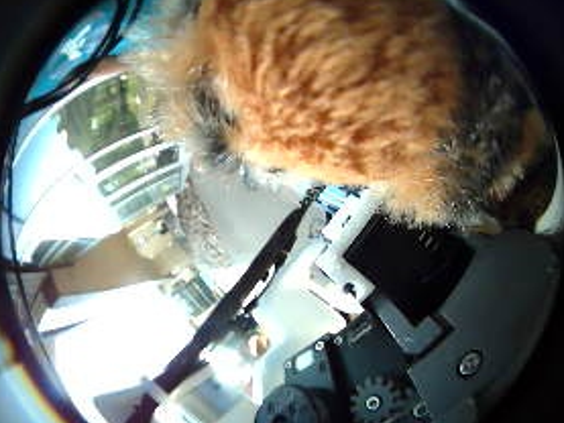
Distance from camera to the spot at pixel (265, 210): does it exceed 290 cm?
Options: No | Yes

No

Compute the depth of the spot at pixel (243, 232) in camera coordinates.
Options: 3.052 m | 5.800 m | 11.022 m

3.052 m

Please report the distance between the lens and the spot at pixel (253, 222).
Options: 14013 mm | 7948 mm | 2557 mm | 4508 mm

2557 mm

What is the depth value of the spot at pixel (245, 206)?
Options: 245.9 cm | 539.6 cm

245.9 cm

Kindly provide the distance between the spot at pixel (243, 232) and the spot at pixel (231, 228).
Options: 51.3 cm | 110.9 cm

51.3 cm

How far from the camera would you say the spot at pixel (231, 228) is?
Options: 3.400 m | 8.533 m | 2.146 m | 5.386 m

3.400 m

